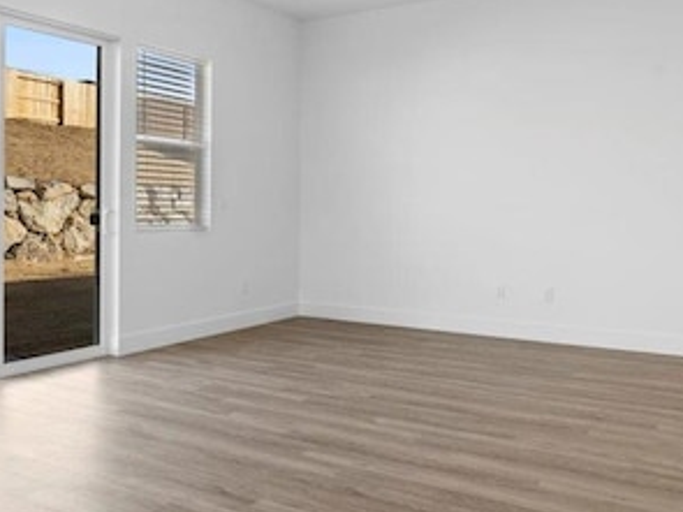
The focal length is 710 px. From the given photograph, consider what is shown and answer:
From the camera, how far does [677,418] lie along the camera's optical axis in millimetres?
4099

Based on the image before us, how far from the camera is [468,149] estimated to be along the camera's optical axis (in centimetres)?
659

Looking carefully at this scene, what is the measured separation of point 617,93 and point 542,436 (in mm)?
3417

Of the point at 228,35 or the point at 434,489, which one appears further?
the point at 228,35

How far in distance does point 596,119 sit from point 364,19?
249 cm

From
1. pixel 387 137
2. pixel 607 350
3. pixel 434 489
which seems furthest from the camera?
pixel 387 137

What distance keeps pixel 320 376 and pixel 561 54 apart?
348 centimetres

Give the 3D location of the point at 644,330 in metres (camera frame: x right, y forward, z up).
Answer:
(2.42, 5.93, -0.57)

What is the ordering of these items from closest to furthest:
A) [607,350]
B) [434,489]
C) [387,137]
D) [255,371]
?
[434,489]
[255,371]
[607,350]
[387,137]

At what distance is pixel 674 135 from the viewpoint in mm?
5753

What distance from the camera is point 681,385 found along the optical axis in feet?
15.9

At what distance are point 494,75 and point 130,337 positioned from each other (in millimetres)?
3906

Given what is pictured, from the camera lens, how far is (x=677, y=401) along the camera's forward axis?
175 inches

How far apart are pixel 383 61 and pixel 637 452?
4.61m

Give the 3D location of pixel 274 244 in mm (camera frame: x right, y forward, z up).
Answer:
(-702, 7188, 134)

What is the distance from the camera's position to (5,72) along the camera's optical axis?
14.9 feet

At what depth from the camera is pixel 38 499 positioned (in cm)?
276

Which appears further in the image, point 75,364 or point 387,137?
point 387,137

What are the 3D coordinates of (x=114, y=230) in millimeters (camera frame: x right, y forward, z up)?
(-1766, 5357, 205)

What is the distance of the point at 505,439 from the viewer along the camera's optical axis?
3.65m

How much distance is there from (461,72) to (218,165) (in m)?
2.42

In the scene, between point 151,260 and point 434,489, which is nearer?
point 434,489

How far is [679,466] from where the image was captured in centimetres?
333
